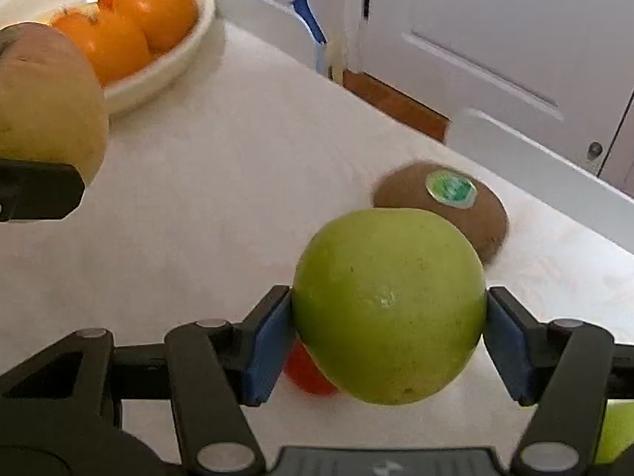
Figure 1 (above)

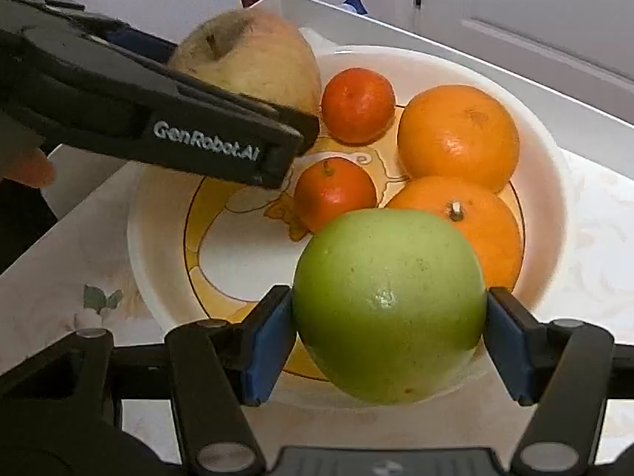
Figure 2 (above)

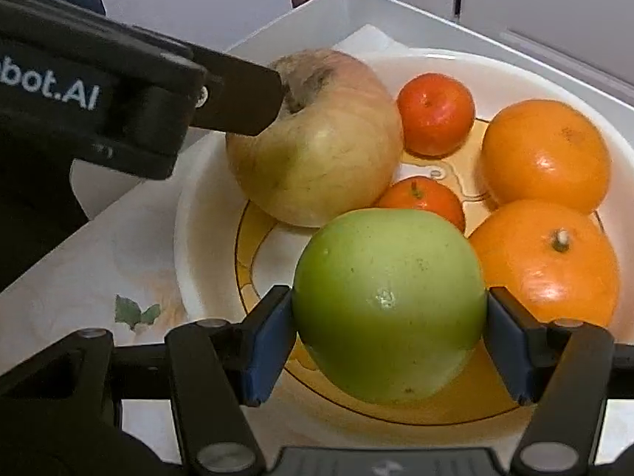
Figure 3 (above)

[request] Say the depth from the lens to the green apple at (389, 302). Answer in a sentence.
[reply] In this image, the depth of the green apple at (389, 302) is roughly 11.6 centimeters.
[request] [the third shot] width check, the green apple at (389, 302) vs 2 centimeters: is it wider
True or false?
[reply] True.
